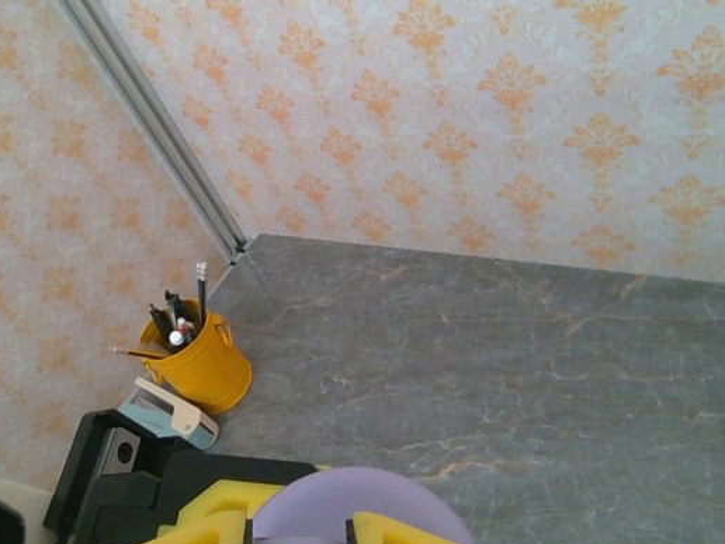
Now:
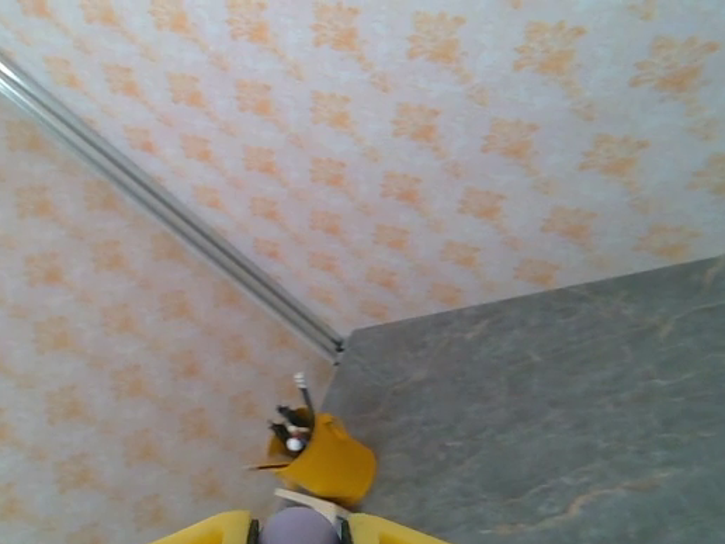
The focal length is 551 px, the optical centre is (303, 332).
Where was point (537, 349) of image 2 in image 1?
[448, 310]
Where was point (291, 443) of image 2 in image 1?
[173, 336]
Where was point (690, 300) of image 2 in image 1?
[604, 307]
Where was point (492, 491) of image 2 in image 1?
[367, 436]
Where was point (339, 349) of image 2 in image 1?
[239, 249]
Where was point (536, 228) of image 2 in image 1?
[492, 190]
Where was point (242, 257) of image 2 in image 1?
[164, 112]
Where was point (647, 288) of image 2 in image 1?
[568, 284]
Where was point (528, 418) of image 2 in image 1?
[422, 375]
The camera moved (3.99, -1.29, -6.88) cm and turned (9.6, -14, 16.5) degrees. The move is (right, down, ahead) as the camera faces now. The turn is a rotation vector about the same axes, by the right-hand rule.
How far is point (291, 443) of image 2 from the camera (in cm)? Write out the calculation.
Match in image 1: (173, 336)
Lens distortion: small
Corrected for the turn = (173, 336) rotated by (-9.6, 14, -16.5) degrees = (327, 445)
Parallax in x = 327 - 291 = 36 px
Pixels from centre = 327 - 303 = 24 px
Depth = (focal length * move right - pixels from centre * move ahead) / parallax = (551 * 3.99 - 24 * (-6.88)) / 36 = (2198.49 - (-165.12)) / 36 = 2363.61 / 36 = 65.7 cm
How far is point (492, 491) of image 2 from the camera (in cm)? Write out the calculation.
Match in image 1: (367, 436)
Lens distortion: small
Corrected for the turn = (367, 436) rotated by (-9.6, 14, -16.5) degrees = (561, 499)
Parallax in x = 561 - 492 = 69 px
Pixels from centre = 561 - 303 = 258 px
Depth = (focal length * move right - pixels from centre * move ahead) / parallax = (551 * 3.99 - 258 * (-6.88)) / 69 = (2198.49 - (-1775.04)) / 69 = 3973.53 / 69 = 57.6 cm
